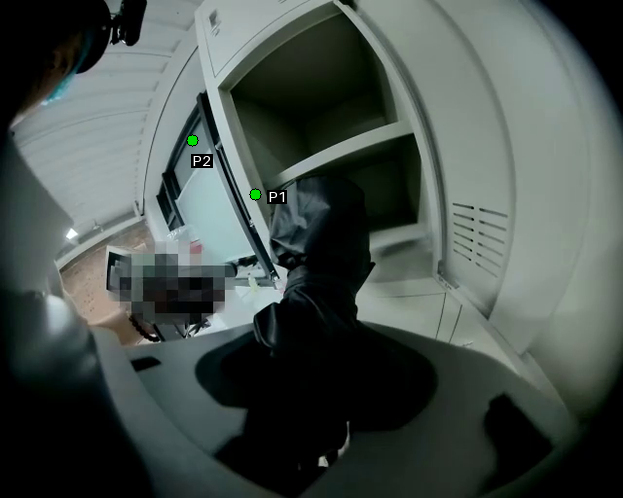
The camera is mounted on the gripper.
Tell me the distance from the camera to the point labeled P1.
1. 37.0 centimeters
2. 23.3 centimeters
2.

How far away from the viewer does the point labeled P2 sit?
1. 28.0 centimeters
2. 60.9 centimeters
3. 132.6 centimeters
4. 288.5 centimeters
3.

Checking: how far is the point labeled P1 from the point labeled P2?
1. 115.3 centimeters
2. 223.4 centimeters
2.

